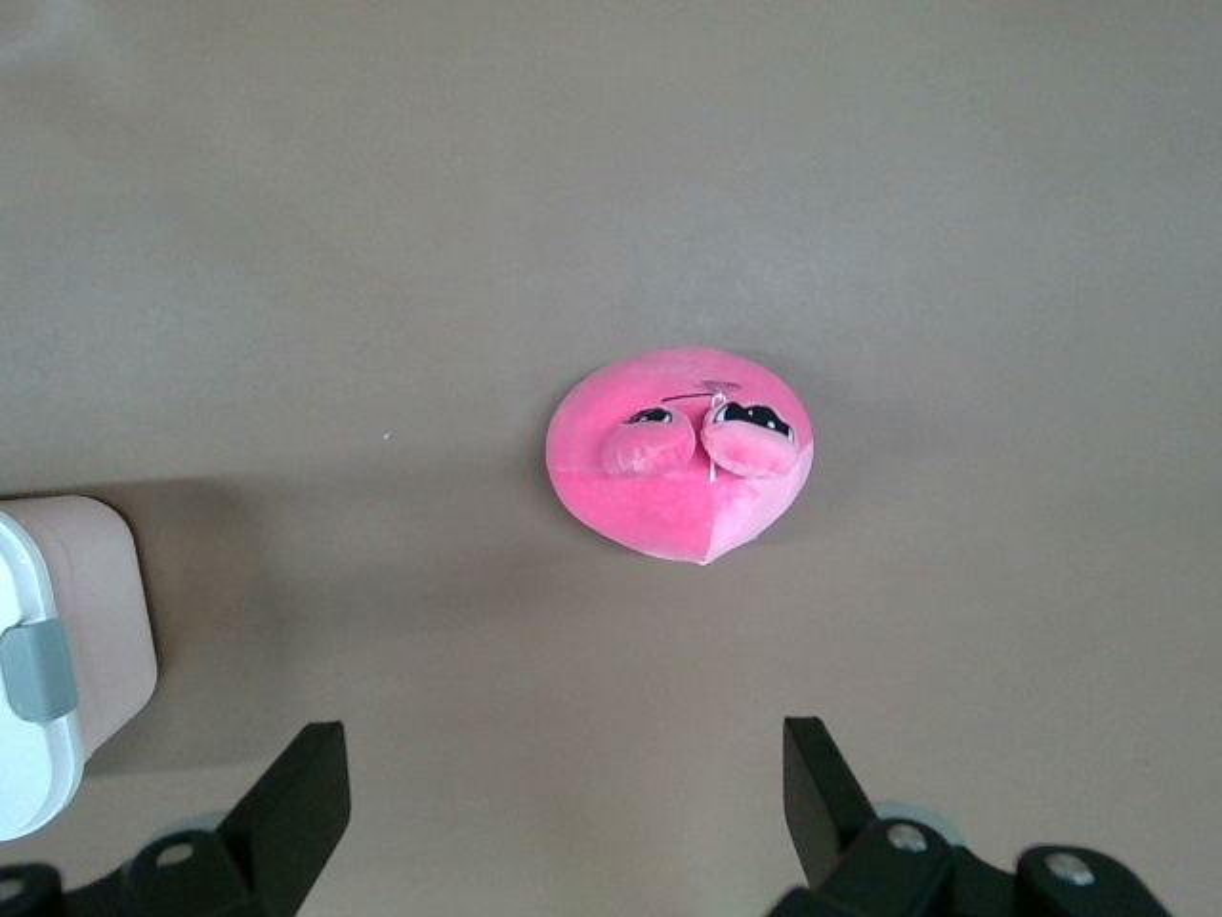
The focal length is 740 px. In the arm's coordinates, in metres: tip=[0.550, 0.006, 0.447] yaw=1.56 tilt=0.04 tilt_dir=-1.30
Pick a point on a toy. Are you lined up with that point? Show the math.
Toy: at (680, 449)
Spot straight below the gripper: (611, 491)
Error right in the picture ≈ 0.041 m
Error up in the picture ≈ 0.033 m
Picture right, in the arm's axes = (cos(yaw), sin(yaw)) = (cos(1.56), sin(1.56)) = (0.011, 1.000)
Picture up, in the arm's axes = (-sin(yaw), cos(yaw)) = (-1.000, 0.011)
Move = error right * picture right + error up * picture up = 0.041 * (0.011, 1.000) + 0.033 * (-1.000, 0.011) = (-0.033, 0.041) m
New position = tip + move = (0.550, 0.006) + (-0.033, 0.041) = (0.517, 0.047) m
Distance to move = sqrt((-0.033)^2 + 0.041^2) = 0.053 m
Lined up (within 0.02 m)? 0.053 >= 0.02, so no
